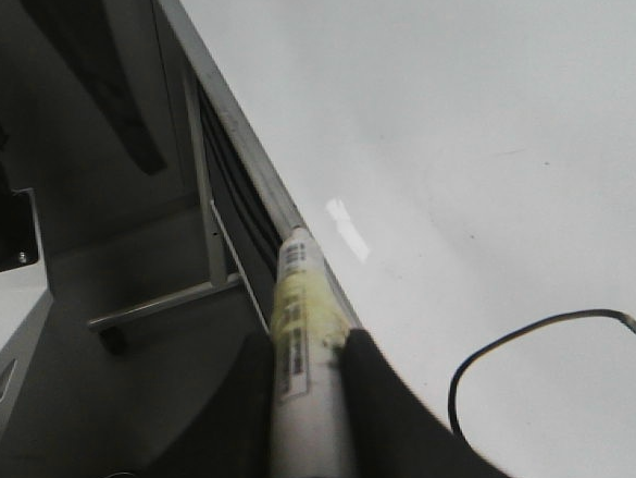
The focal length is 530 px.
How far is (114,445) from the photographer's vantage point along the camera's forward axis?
1193 millimetres

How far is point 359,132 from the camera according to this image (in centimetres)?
35.7

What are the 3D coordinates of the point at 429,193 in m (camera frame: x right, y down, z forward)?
(0.067, -0.027, 0.318)

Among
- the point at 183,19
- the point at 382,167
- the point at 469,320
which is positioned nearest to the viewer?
the point at 469,320

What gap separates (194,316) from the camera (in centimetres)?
127.1

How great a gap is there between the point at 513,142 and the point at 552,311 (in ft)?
0.316

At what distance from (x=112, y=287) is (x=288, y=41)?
111.7cm

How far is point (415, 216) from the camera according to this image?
318 millimetres

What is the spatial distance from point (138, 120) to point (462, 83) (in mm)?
235

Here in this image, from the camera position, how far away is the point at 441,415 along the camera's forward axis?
0.281 meters

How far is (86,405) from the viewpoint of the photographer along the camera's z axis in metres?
1.256

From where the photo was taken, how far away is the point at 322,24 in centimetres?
40.5

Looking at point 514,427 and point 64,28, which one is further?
point 514,427

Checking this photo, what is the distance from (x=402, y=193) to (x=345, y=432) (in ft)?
0.826

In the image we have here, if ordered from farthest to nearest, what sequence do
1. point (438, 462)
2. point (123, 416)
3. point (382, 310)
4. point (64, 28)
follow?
point (123, 416) → point (382, 310) → point (64, 28) → point (438, 462)

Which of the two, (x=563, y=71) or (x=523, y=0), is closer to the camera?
(x=563, y=71)

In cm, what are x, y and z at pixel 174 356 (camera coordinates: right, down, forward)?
(-33.4, 27.3, 124.6)

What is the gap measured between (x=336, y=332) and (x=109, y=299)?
136.4 centimetres

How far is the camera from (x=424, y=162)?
0.325 metres

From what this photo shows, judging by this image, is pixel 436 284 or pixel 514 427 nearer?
pixel 514 427

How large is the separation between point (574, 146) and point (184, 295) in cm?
110.5

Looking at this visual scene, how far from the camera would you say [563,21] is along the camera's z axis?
1.006 feet

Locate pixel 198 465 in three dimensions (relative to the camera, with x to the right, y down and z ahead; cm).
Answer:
(-1.5, 2.9, 6.9)
